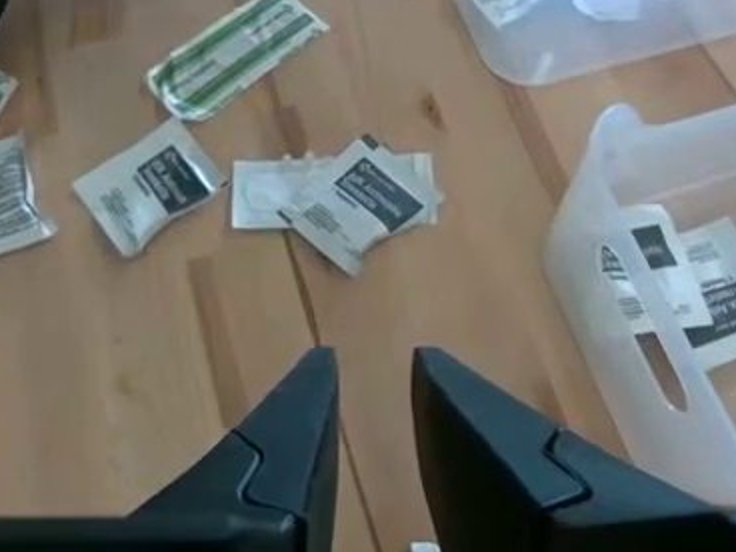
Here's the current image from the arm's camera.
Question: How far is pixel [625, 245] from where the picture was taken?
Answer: 20.8 cm

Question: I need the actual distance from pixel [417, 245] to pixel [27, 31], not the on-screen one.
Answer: 22.3 cm

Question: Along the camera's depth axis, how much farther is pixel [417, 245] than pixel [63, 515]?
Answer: 4.9 cm

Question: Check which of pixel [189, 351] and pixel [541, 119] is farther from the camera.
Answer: Pixel [541, 119]

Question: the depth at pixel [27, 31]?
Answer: 31.5 cm

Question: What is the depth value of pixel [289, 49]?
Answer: 32.0 cm

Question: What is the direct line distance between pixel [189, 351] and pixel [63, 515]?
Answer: 7.7 cm

